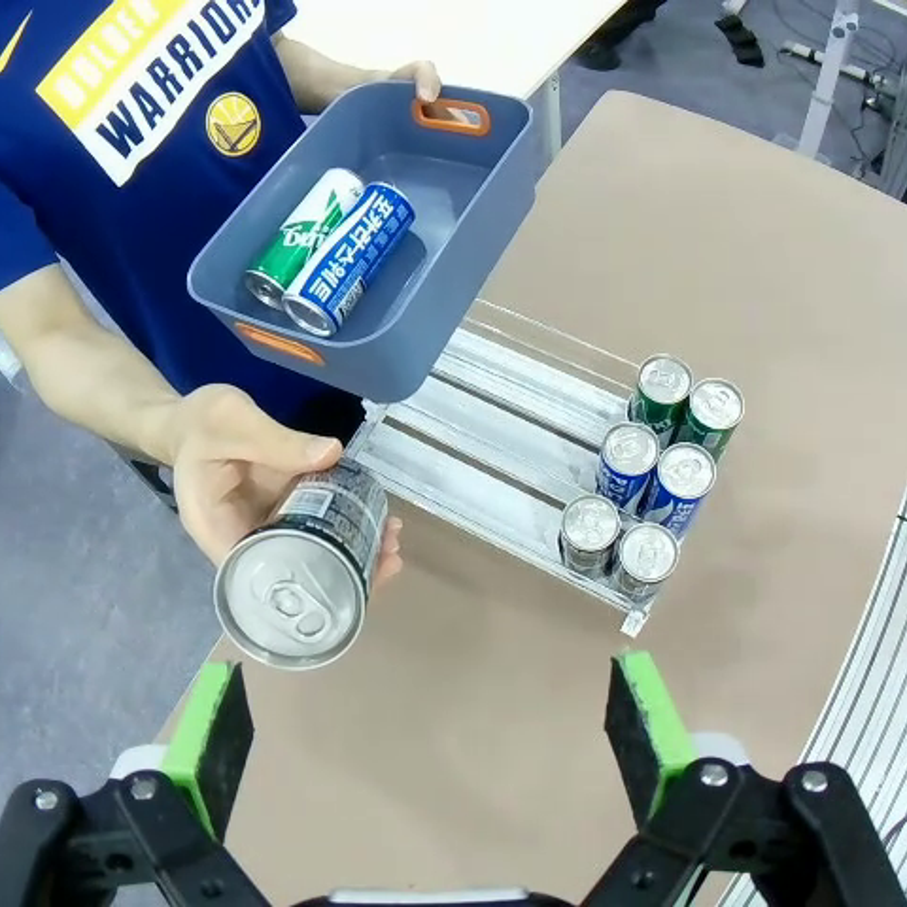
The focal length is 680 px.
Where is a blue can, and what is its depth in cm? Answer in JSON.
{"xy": [324, 293], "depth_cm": 52.2}
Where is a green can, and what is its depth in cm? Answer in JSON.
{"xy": [337, 193], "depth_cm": 55.9}
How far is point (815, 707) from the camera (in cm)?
58.5
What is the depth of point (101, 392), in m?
0.469
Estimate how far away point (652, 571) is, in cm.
55.0
